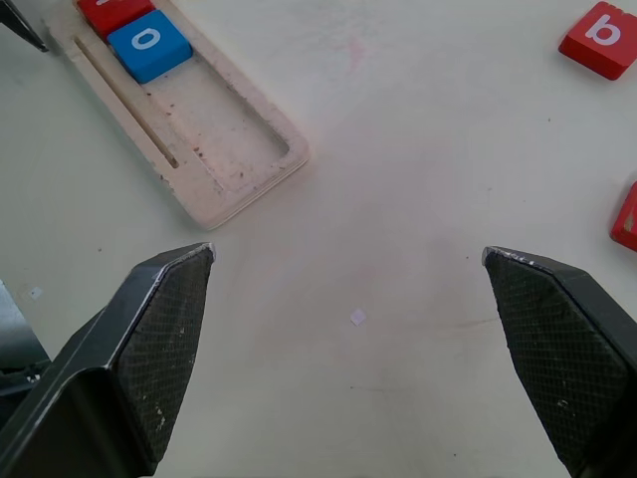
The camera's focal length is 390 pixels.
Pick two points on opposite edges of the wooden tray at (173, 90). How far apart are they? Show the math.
True size ≈ 6.4 cm
Edge pixels: (124, 131), (220, 52)
Apparent size = √((220 − 124)² + (131 − 52)²) = 124 px
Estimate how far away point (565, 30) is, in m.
0.18
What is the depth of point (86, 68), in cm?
19.9
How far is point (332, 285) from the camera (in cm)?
15.0
